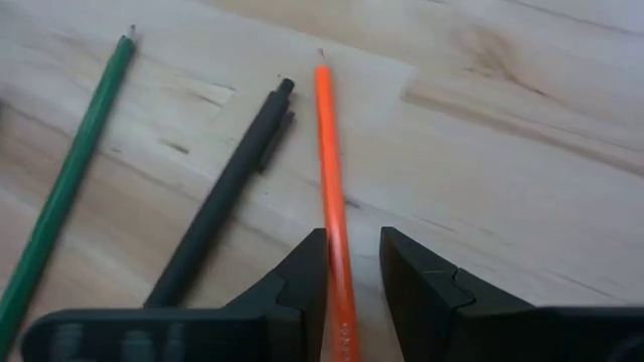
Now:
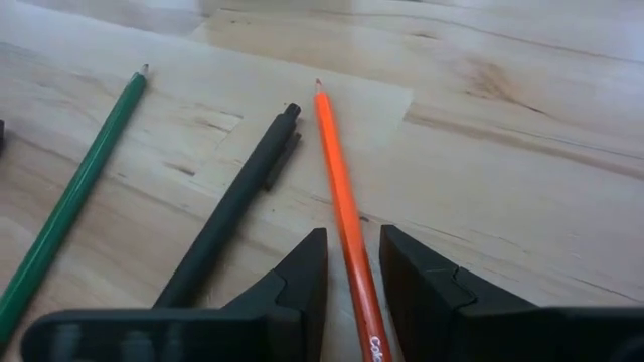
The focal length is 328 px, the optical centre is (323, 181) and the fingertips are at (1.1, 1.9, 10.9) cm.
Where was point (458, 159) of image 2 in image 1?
[452, 144]
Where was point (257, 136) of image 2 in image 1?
[250, 114]
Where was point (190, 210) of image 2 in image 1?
[186, 190]
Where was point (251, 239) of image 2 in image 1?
[244, 222]
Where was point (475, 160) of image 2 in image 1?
[469, 146]
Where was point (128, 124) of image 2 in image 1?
[118, 94]
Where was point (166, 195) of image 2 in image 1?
[161, 173]
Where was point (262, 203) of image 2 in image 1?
[255, 185]
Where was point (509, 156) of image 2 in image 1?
[505, 143]
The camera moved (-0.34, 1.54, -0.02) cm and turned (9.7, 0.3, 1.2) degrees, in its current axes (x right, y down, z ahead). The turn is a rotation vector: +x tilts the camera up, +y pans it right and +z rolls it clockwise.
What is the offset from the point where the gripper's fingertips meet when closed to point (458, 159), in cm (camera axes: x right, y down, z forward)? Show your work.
In image 1: (452, 144)
Lens distortion: small
With the camera's turn undone = (452, 144) rotated by (-9.7, -0.3, -1.2) degrees = (449, 197)
Shift in y = 197 - 159 = 38 px
Pixels from centre = 197 - 181 = 16 px
Depth = (focal length * move down - pixels from centre * move ahead) / shift = (328 * 1.54 - 16 * (-0.02)) / 38 = (505.12 - (-0.32)) / 38 = 505.44 / 38 = 13.3 cm
Right of the camera = (x - centre x) * depth / focal length = (458 - 323) * 13.3 / 328 = 5.5 cm
Down from the camera = (y - centre y) * depth / focal length = (159 - 181) * 13.3 / 328 = -0.9 cm
From the fingertips = (right, down, depth) - fingertips = (5.5, -0.9, 13.3) - (1.1, 1.9, 10.9) = (4.4, -2.8, 2.4) cm
Would closing now pinch that exact spot? no
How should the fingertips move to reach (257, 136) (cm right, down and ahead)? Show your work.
In image 1: (250, 114)
Lens distortion: small
With the camera's turn undone = (250, 114) rotated by (-9.7, -0.3, -1.2) degrees = (249, 172)
Shift in y = 172 - 136 = 36 px
Pixels from centre = 172 - 181 = -9 px
Depth = (focal length * move down - pixels from centre * move ahead) / shift = (328 * 1.54 - (-9) * (-0.02)) / 36 = (505.12 - 0.18) / 36 = 504.94 / 36 = 14.0 cm
Right of the camera = (x - centre x) * depth / focal length = (257 - 323) * 14.0 / 328 = -2.8 cm
Down from the camera = (y - centre y) * depth / focal length = (136 - 181) * 14.0 / 328 = -1.9 cm
From the fingertips = (right, down, depth) - fingertips = (-2.8, -1.9, 14.0) - (1.1, 1.9, 10.9) = (-3.9, -3.8, 3.1) cm
Would closing now pinch that exact spot? no
